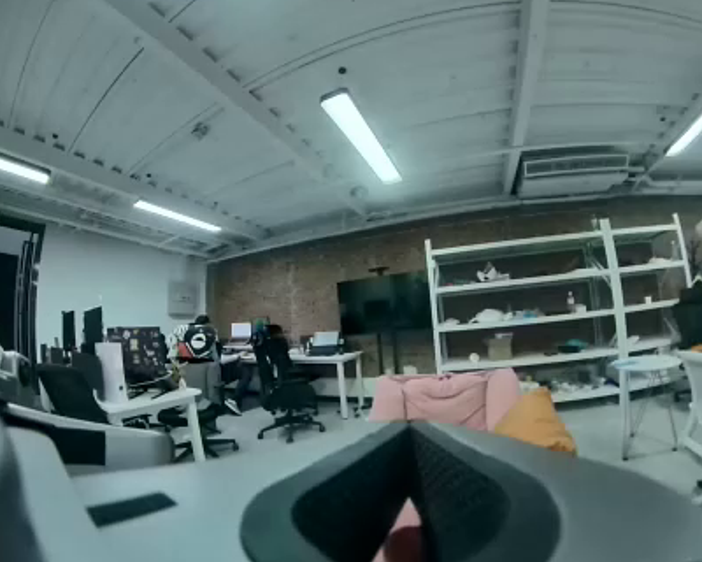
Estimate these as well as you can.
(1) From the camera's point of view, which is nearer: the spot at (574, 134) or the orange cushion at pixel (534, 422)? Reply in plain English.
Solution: The closer one is the orange cushion at pixel (534, 422).
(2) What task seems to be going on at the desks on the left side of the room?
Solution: A person appears to be working at a desk in an office.
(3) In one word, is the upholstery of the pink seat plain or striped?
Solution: Plain
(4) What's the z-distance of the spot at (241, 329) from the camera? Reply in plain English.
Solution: It's 439 centimeters away.
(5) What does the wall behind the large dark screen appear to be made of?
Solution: The wall appears to be made of brick.
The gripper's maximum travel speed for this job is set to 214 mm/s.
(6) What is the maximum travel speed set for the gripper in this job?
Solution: 214 mm/s
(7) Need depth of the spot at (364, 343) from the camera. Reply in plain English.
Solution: Its depth is about 366 centimeters.
